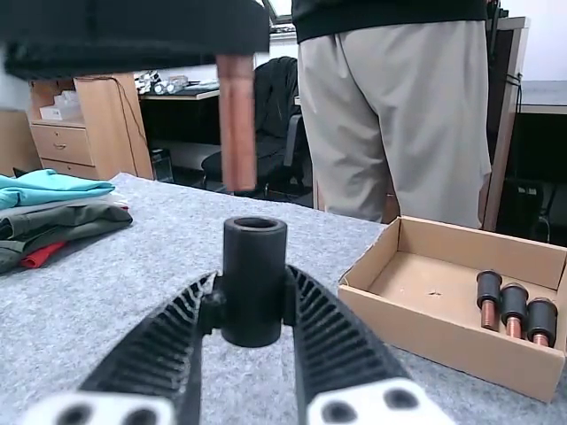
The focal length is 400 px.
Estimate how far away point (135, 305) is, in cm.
36.1
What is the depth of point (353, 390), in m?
0.079
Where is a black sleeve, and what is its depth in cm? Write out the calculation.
Location: (254, 279)
Opposite edges: (249, 347), (253, 216)
Apparent size = √((253 − 249)² + (347 − 216)²) = 131 px
Physical size ≈ 3.9 cm
Depth = focal length × physical size ÷ apparent size = 400 × 3.9 ÷ 131 = 11.9 cm
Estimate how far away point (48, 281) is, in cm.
41.1
